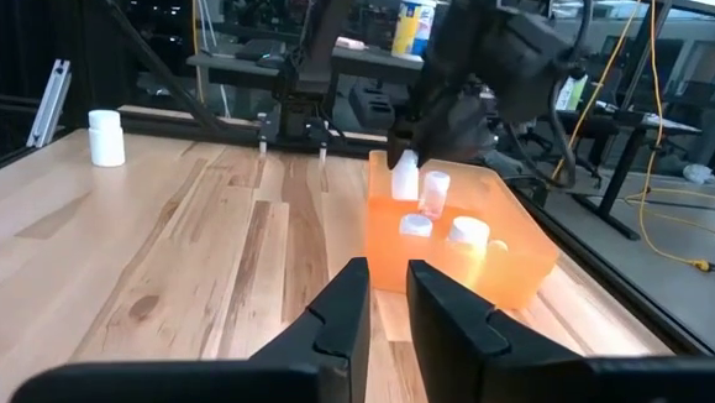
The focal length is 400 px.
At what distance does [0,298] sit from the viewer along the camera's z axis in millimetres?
301

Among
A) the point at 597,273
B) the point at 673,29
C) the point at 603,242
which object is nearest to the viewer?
the point at 597,273

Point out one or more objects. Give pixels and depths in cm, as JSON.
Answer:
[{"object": "basket", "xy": [497, 260], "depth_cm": 36.6}]

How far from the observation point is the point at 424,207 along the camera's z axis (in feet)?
1.836

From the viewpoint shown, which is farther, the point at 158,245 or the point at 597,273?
the point at 597,273

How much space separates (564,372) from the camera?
4.0 cm

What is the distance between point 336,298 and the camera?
0.263 ft

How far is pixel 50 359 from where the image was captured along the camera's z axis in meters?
0.260

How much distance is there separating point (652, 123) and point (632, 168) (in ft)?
3.401

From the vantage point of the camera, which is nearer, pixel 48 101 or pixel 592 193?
pixel 48 101

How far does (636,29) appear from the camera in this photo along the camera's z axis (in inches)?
133.56

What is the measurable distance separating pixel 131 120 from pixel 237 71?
0.592 m

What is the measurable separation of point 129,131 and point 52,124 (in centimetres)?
11.4

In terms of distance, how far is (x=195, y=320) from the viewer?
12.39 inches

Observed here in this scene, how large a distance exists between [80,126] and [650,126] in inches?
126.66

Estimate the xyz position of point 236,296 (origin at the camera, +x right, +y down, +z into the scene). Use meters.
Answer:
(-0.107, 0.083, 0.351)

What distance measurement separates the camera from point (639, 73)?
3.344 meters

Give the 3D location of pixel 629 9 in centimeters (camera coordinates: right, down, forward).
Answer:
(228.3, -161.5, 335.8)
